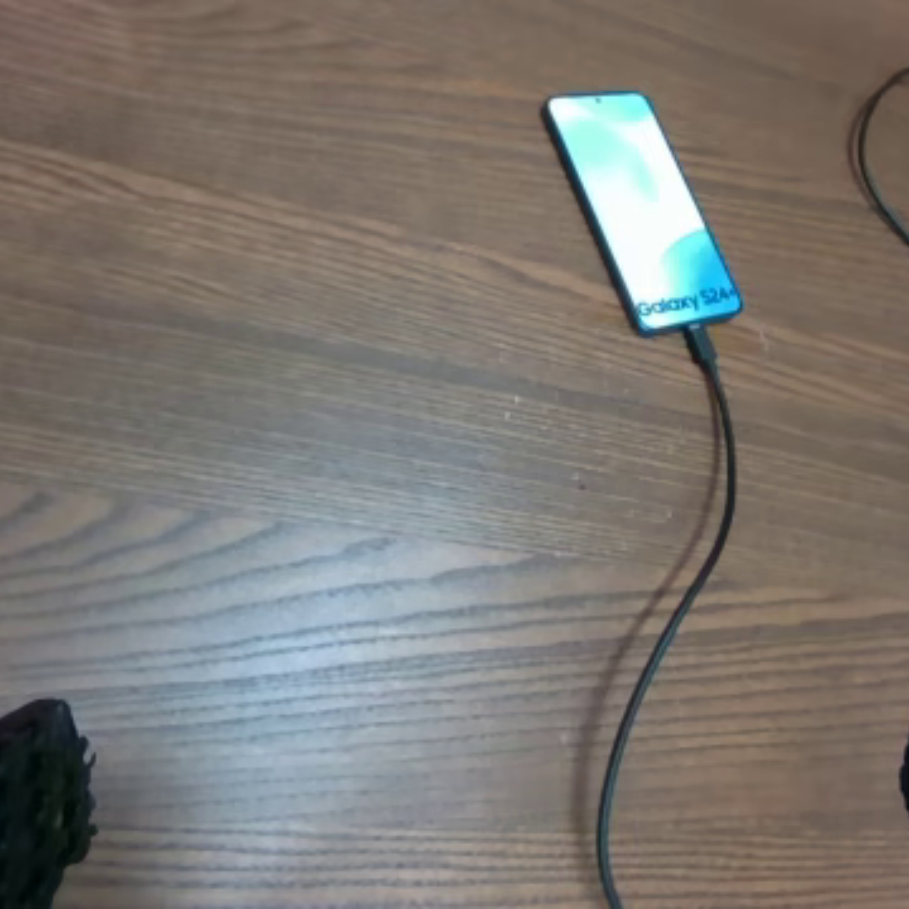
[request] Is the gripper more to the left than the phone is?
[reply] yes
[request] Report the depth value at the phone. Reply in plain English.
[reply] The depth of the phone is 47.2 centimetres.
